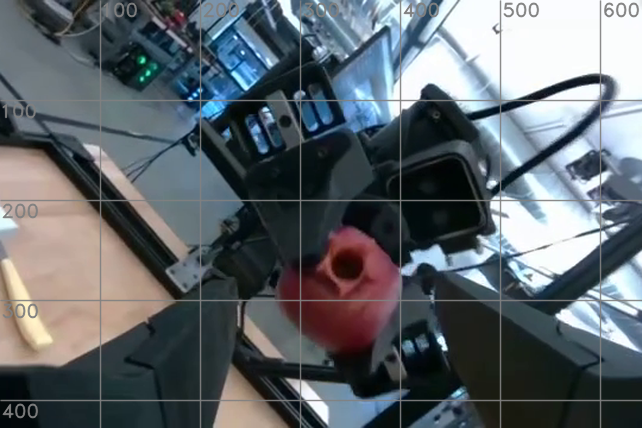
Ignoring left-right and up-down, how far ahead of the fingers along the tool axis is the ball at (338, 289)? Close to 1.5 cm.
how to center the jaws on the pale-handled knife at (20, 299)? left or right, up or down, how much Slide 29.0 cm to the left and 15.1 cm down.
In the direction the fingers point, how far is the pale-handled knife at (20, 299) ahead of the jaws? Approximately 23.4 cm.
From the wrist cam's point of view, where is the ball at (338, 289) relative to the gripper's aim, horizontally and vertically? The offset is 0.3 cm to the right and 1.0 cm down.
